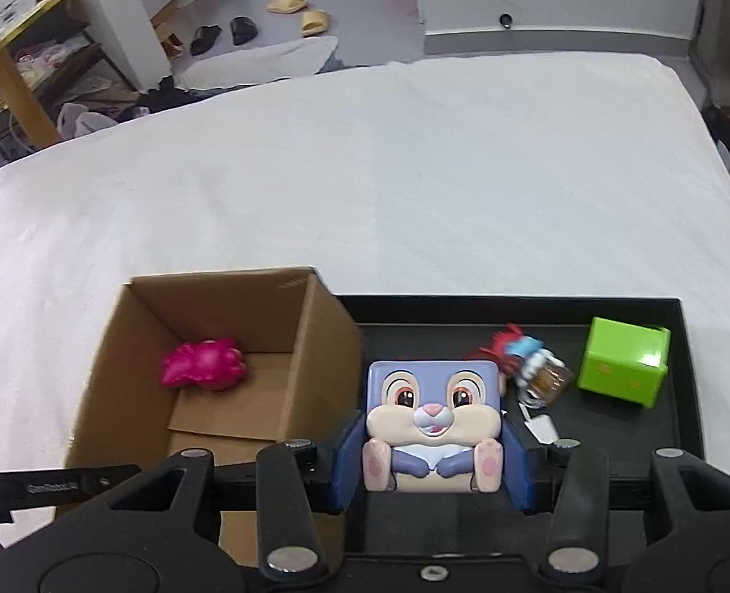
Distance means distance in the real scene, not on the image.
The distance from the spot at pixel 556,272 to the spot at pixel 245,396 is 25.4 centimeters.
The spot at pixel 553,216 lies at roughly 37.6 centimeters from the camera.
The spot at pixel 556,272 lies at roughly 34.7 centimeters from the camera.
Taking depth into account, the spot at pixel 699,87 and the spot at pixel 476,204 are 130.2 centimeters apart.
Looking at the spot at pixel 245,396 and the spot at pixel 476,204, what sits nearer the lens is the spot at pixel 245,396.
Of the pair the spot at pixel 574,98 and the spot at pixel 699,87, the one farther out is the spot at pixel 699,87.
The spot at pixel 87,459 is at a depth of 26.4 centimeters.
